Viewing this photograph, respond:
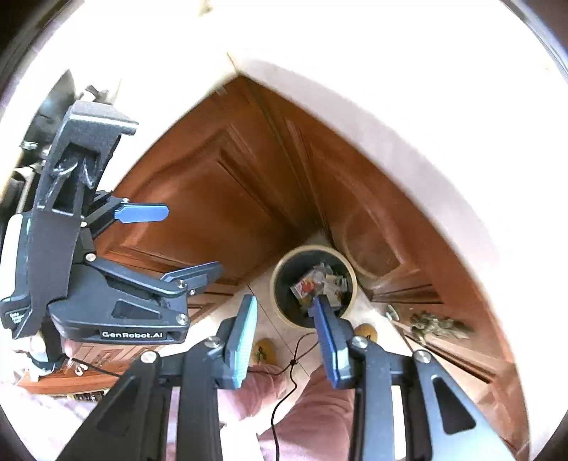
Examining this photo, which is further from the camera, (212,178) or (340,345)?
(212,178)

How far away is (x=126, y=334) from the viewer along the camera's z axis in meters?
0.090

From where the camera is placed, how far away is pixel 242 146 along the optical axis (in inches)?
11.29

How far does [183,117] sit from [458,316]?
1.068 feet

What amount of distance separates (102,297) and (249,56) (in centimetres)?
21.6

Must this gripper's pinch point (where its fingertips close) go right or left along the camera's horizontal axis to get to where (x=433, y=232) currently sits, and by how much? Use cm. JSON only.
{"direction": "right", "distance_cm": 9.0}

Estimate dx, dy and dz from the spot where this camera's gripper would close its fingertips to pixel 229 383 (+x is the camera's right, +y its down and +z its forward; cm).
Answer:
(-2.1, 1.5, -6.4)

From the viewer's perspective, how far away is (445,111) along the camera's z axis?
0.080 metres

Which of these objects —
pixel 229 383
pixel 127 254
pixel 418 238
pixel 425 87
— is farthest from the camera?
pixel 127 254

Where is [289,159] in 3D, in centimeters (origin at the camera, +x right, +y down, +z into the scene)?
(1.0, -15.3, 37.7)

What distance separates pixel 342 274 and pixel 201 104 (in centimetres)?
62.5

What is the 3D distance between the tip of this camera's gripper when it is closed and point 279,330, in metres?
0.719

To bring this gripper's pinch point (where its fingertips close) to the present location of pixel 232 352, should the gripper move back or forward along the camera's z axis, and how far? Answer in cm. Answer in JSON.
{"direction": "back", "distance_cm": 5.4}

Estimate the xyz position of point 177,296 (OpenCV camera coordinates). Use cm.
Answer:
(-7.3, 3.7, 13.3)

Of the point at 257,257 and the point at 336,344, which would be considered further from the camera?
the point at 257,257

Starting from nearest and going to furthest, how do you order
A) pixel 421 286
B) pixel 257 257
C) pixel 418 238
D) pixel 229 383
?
1. pixel 229 383
2. pixel 418 238
3. pixel 421 286
4. pixel 257 257

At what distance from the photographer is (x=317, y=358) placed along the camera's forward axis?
0.710 m

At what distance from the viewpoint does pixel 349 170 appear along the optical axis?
0.192m

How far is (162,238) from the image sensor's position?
33.1cm

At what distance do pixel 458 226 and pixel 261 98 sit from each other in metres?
0.250

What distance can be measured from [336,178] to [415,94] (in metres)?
0.168

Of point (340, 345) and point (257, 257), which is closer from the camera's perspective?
point (340, 345)

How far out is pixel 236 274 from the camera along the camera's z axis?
2.373 ft

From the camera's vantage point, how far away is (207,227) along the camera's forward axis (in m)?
0.402

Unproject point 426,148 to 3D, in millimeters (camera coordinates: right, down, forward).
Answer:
(68, -45, 81)

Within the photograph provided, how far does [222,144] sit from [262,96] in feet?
0.272

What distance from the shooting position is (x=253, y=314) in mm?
108
